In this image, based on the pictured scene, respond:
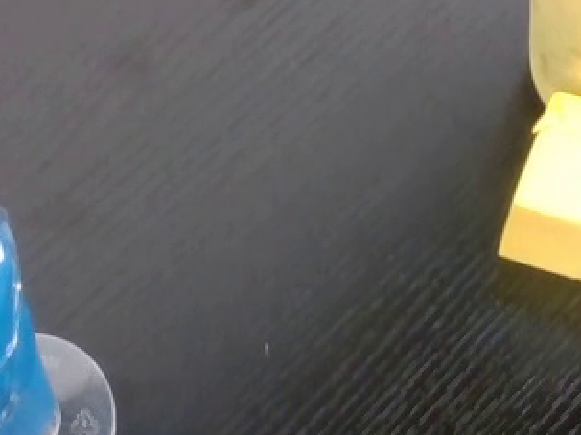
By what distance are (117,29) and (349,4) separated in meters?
0.07

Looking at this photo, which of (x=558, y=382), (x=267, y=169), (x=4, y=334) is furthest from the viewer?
(x=267, y=169)

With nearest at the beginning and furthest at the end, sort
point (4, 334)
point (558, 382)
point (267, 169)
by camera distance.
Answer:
point (4, 334), point (558, 382), point (267, 169)

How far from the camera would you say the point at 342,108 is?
1.184 ft

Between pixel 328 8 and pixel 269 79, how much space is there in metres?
0.03

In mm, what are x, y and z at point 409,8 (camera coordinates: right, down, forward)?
(38, -67, 376)

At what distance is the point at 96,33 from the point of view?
14.93 inches

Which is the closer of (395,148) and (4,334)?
(4,334)

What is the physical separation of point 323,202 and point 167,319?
2.28 inches

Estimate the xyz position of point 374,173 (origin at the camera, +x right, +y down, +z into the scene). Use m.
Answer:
(0.025, -0.013, 0.350)

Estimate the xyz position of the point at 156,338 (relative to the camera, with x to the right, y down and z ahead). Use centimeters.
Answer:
(-3.8, 3.4, 33.0)

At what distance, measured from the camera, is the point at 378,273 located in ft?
1.10

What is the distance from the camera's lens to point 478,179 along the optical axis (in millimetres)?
347

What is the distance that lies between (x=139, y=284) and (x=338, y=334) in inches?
2.36

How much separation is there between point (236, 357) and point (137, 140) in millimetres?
78

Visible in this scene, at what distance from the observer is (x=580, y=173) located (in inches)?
11.92

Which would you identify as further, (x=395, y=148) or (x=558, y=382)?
(x=395, y=148)

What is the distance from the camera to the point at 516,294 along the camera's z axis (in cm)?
32.9

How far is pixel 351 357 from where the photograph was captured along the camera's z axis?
32.4 centimetres

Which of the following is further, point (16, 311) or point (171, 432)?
point (171, 432)

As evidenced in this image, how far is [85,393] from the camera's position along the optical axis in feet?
1.06

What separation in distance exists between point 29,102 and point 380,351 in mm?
137

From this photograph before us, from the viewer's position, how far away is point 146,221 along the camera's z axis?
347mm
